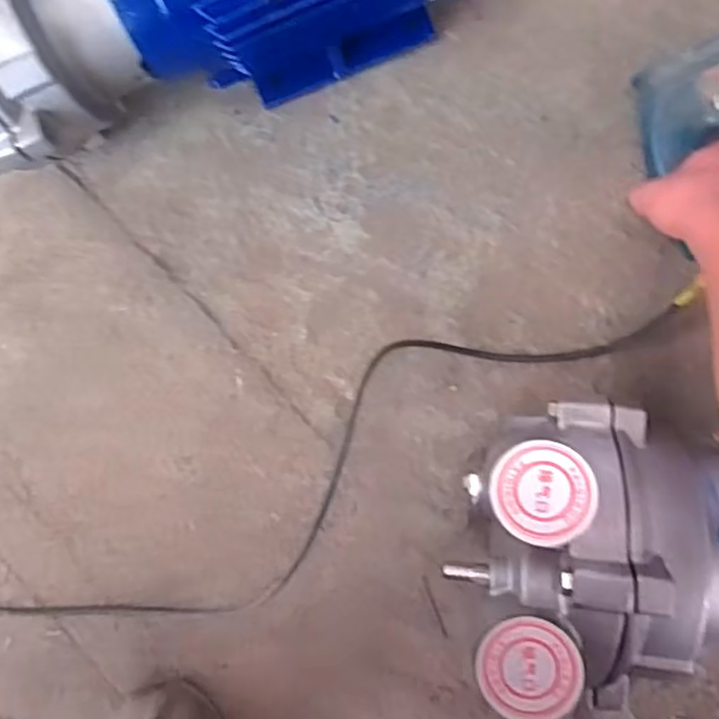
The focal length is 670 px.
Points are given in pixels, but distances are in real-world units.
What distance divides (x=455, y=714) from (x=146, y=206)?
1.859 ft

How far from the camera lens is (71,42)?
508mm

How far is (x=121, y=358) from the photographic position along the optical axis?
0.657m

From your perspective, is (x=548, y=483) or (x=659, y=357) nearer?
(x=548, y=483)

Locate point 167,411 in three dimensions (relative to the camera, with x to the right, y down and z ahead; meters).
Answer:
(-0.189, 0.049, 0.658)

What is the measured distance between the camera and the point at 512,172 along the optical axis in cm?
63.5

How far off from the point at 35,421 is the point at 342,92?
0.448 meters

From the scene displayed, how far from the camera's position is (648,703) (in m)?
0.663

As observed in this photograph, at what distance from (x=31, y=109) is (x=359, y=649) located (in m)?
0.561

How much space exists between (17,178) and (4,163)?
14.2cm

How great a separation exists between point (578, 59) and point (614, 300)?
9.29 inches

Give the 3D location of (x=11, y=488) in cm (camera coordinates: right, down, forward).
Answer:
(-34.4, 12.4, 66.5)

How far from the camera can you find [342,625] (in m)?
0.665

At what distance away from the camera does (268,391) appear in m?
0.661

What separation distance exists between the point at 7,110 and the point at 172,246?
19.8 cm

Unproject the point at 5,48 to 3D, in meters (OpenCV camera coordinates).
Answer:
(-0.268, -0.235, 0.475)

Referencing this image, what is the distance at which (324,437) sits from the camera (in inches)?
25.99

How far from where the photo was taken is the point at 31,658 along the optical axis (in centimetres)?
67.4

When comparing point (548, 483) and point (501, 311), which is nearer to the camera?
point (548, 483)

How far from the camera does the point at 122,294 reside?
657 mm
